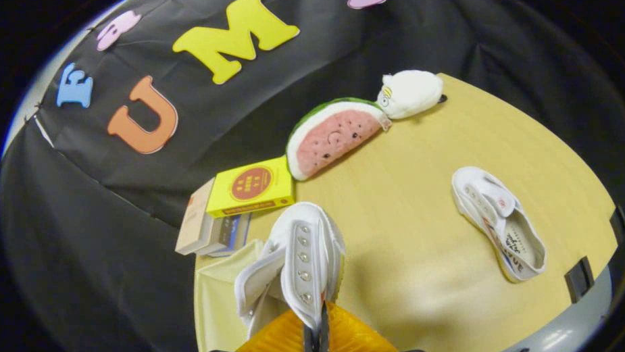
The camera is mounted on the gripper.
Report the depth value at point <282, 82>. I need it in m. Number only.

0.700

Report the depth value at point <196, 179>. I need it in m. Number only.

0.855

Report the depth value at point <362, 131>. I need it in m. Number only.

0.547

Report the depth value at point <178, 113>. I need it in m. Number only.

0.677

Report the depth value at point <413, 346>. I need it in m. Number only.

0.195

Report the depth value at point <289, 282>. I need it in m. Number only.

0.113

